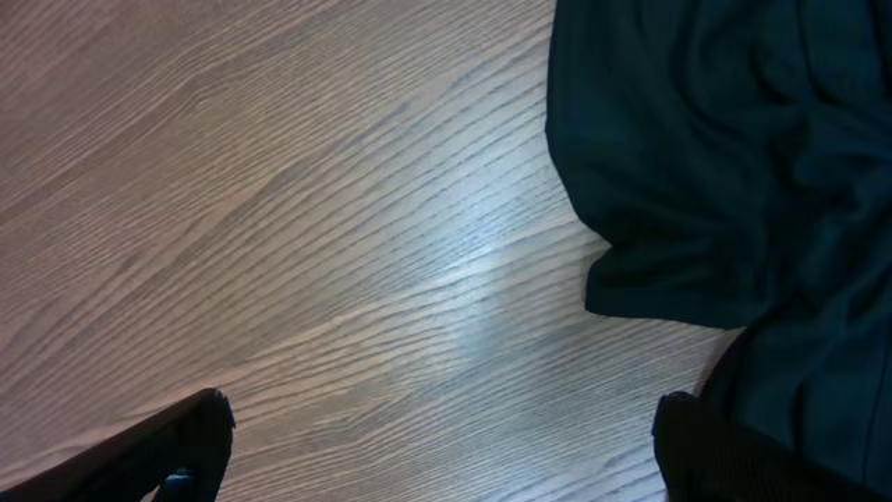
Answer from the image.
> what's the side-to-side gap from the fingers to the black garment located at <719, 110>
Round it.
right: 0.16 meters
> How far away along the pointing direction is the black garment located at <719, 110> from the gripper fingertips? Round it.
0.21 meters
> Looking at the wrist camera feed, what's the up/down separation between the black garment located at <719, 110> and the gripper's pointing line? Round it.
up: 0.04 meters
